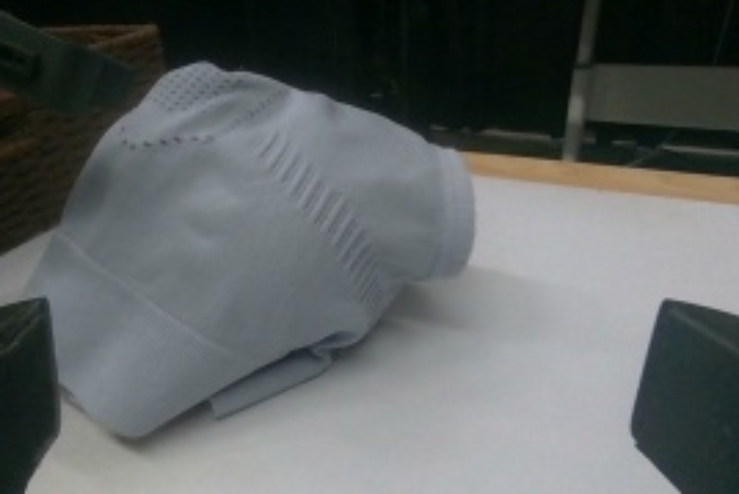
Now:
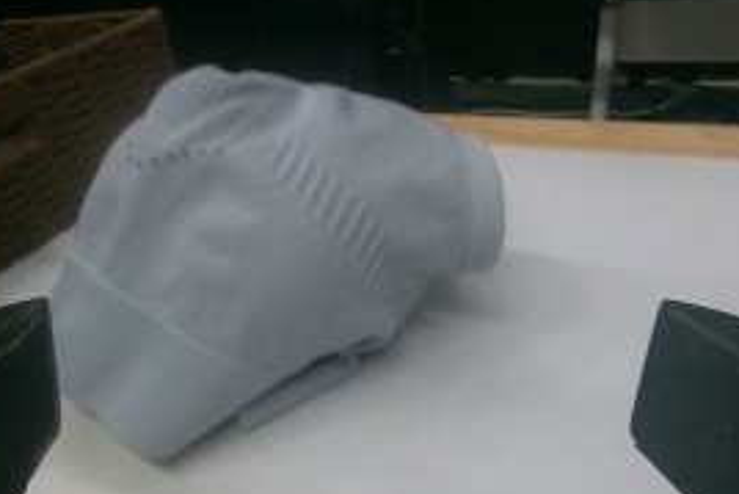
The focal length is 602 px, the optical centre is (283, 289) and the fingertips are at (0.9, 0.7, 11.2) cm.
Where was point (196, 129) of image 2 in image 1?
[189, 118]
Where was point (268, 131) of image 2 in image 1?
[258, 125]
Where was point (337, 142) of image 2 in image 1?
[322, 139]
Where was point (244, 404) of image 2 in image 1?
[218, 389]
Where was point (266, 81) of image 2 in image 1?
[258, 80]
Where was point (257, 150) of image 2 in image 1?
[247, 141]
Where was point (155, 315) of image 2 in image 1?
[137, 293]
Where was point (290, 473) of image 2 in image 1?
[260, 458]
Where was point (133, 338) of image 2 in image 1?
[113, 314]
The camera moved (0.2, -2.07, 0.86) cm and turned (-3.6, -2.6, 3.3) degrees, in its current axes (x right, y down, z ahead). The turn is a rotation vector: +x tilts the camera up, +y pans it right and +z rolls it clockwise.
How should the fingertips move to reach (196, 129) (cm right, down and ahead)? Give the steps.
Match in image 1: (189, 118)
Lens distortion: small
Corrected for the turn = (189, 118) rotated by (3.6, 2.6, -3.3) degrees = (204, 83)
Parallax in y = 83 − 129 = -46 px
Pixels from centre = 83 − 289 = -206 px
Depth = (focal length × move down − pixels from centre × move ahead) ÷ parallax = (602 × (-2.07) − (-206) × 0.86) ÷ (-46) = (-1246.14 − (-177.16)) ÷ (-46) = -1068.98 ÷ (-46) = 23.2 cm
Right of the camera = (x − centre x) × depth ÷ focal length = (196 − 283) × 23.2 ÷ 602 = -3.4 cm
Down from the camera = (y − centre y) × depth ÷ focal length = (129 − 289) × 23.2 ÷ 602 = -6.2 cm
Offset = (right, down, depth) − fingertips = (-3.4, -6.2, 23.2) − (0.9, 0.7, 11.2) = (-4.3, -6.9, 12.0) cm
Between the fingers? no
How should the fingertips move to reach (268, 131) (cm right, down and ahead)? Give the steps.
Match in image 1: (258, 125)
Lens distortion: small
Corrected for the turn = (258, 125) rotated by (3.6, 2.6, -3.3) degrees = (274, 85)
Parallax in y = 85 − 131 = -46 px
Pixels from centre = 85 − 289 = -204 px
Depth = (focal length × move down − pixels from centre × move ahead) ÷ parallax = (602 × (-2.07) − (-204) × 0.86) ÷ (-46) = (-1246.14 − (-175.44)) ÷ (-46) = -1070.7 ÷ (-46) = 23.3 cm
Right of the camera = (x − centre x) × depth ÷ focal length = (268 − 283) × 23.3 ÷ 602 = -0.6 cm
Down from the camera = (y − centre y) × depth ÷ focal length = (131 − 289) × 23.3 ÷ 602 = -6.1 cm
Offset = (right, down, depth) − fingertips = (-0.6, -6.1, 23.3) − (0.9, 0.7, 11.2) = (-1.5, -6.8, 12.1) cm
Between the fingers? no
